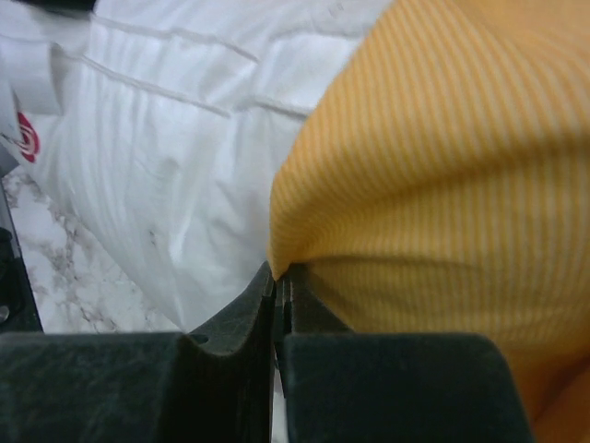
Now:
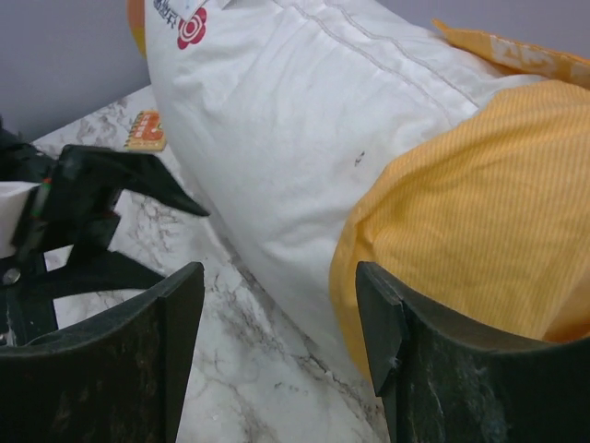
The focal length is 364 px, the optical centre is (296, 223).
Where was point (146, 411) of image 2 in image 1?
on the gripper
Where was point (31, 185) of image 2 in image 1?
out of view
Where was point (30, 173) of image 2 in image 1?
out of view
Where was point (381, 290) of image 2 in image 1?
on the gripper
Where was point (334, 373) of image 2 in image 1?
hidden
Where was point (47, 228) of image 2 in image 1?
out of view
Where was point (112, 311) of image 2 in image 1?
on the gripper
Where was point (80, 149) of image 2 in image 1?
out of view
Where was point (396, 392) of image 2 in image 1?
on the gripper
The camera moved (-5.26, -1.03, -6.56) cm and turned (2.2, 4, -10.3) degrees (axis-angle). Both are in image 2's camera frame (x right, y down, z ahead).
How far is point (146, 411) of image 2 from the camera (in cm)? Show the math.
Same point in image 1: it moves with the camera, so can't triangulate
Depth by eye ≈ 8.9 cm
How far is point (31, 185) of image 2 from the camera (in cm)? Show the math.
Same point in image 1: out of view, so can't triangulate
Depth by eye ≈ 25.6 cm
